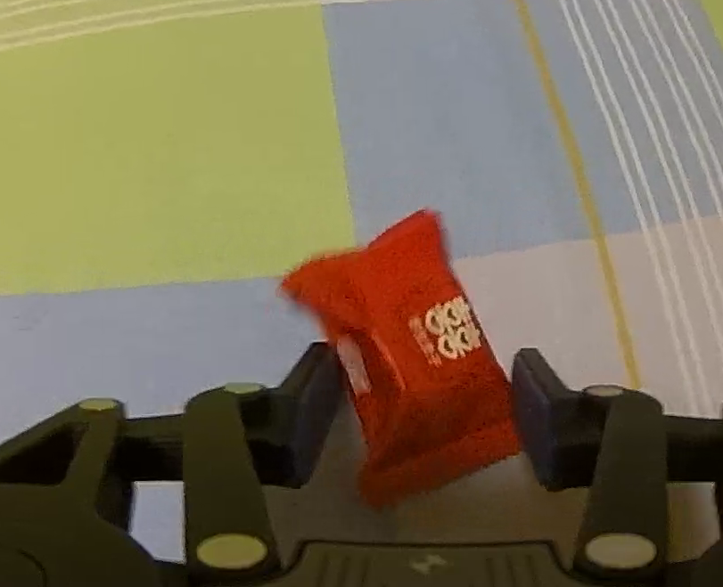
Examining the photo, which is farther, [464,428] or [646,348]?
[646,348]

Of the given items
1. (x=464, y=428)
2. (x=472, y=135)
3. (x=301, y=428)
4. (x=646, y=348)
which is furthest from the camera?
(x=472, y=135)

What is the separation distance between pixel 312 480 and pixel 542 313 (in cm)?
7.7

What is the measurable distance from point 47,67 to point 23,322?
0.09 metres

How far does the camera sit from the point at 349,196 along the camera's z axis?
0.19 metres

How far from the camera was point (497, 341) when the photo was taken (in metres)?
0.18

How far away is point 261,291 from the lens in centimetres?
18.3

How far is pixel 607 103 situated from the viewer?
202 millimetres

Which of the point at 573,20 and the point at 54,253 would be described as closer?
the point at 54,253

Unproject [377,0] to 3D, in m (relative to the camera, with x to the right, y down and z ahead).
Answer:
(0.004, -0.101, 0.215)

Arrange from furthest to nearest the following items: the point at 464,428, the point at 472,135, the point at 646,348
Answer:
the point at 472,135 → the point at 646,348 → the point at 464,428

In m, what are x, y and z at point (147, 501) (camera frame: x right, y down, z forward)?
(-0.056, 0.055, 0.162)

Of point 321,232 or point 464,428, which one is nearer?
point 464,428

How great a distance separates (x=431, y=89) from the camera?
203 millimetres

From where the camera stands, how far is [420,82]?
204 mm

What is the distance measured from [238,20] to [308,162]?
0.206 ft

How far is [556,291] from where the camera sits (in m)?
0.18

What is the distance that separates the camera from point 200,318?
18.1 centimetres

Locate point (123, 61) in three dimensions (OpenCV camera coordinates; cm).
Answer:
(-8.3, -7.6, 20.8)

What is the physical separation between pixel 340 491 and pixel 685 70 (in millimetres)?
180

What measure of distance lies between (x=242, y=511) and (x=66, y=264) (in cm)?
13.8

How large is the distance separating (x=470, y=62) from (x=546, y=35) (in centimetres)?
3.1

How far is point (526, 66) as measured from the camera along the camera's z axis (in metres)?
0.21
